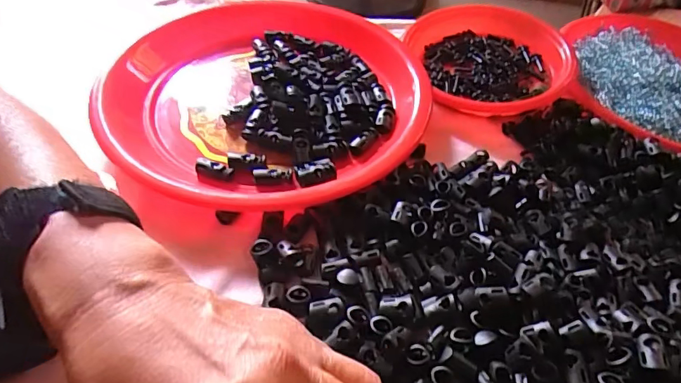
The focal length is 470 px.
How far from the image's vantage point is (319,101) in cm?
38.9

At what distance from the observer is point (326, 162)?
349 millimetres

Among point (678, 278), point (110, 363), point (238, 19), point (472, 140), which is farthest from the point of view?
point (238, 19)

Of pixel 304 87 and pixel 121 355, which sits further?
pixel 304 87

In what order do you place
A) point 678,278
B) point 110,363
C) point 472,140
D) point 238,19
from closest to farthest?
point 110,363 < point 678,278 < point 472,140 < point 238,19

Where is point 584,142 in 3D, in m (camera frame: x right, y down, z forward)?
(0.199, -0.040, 0.361)

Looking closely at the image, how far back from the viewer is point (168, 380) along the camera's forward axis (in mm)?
185

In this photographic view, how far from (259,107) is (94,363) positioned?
0.778 ft

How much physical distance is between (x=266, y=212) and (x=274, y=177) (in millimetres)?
37

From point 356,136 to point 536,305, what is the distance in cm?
18.5

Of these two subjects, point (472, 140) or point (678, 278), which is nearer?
point (678, 278)

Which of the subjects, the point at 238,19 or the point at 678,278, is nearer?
the point at 678,278

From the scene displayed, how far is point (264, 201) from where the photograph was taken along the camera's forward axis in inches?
12.28

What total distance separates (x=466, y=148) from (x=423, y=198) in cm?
7.6

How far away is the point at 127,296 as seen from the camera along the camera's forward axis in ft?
0.685

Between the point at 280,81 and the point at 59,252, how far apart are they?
0.228 meters

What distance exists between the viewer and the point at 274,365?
0.618 ft

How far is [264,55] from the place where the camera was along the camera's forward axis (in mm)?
436

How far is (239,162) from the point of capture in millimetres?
353

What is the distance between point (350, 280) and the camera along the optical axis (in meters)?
0.285

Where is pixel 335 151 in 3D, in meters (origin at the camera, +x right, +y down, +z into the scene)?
(-0.003, -0.031, 0.362)

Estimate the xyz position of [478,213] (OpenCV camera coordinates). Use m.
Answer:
(0.098, 0.015, 0.322)

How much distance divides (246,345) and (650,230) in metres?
0.292
